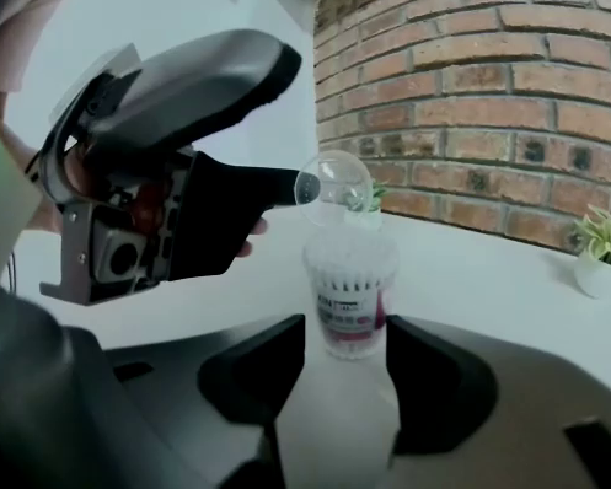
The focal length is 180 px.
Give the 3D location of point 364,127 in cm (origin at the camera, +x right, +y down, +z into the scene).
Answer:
(12.5, -26.4, 35.1)

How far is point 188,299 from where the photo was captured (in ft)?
0.704

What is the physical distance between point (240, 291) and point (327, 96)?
1.652ft

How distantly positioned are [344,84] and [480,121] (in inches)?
12.84

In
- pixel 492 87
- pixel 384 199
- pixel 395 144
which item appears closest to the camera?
pixel 492 87

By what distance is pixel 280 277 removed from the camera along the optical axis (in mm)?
230

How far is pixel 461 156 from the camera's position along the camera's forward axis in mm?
216

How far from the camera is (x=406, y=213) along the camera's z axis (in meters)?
0.341

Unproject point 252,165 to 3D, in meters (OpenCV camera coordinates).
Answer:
(-0.138, -0.195, 0.442)

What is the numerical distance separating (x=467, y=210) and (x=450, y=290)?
0.616ft

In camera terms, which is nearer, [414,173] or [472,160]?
[472,160]

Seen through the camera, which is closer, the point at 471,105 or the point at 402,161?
the point at 471,105

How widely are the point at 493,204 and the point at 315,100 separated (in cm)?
51.8

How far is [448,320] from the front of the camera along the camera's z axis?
124 mm

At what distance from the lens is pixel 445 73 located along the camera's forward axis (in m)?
0.176

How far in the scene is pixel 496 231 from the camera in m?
0.205

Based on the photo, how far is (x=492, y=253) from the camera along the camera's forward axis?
0.176 m
